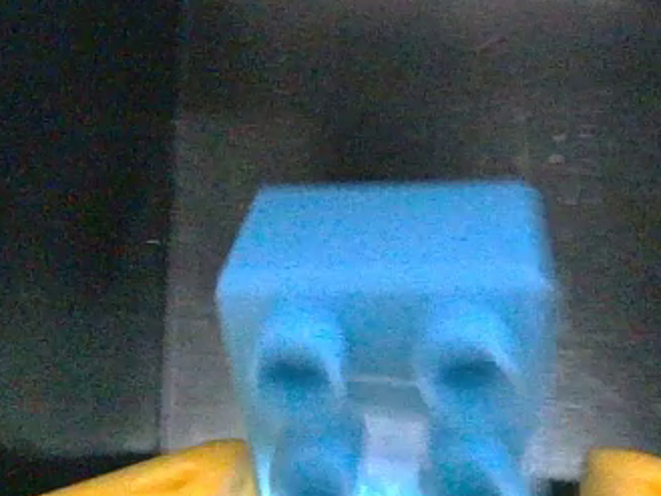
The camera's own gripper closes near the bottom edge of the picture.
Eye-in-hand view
Determine the left-right offset of the blue lego at (388, 290) from the fingertips. Reply in plain English. Approximately 3 mm left.
How far is the blue lego at (388, 290) from the tool's pointing line, up or down, in the wrist camera image? Reply in plain English. I'd say 29 mm up.
i need the depth for the blue lego at (388, 290)
Reply in plain English. Depth: 78 mm.
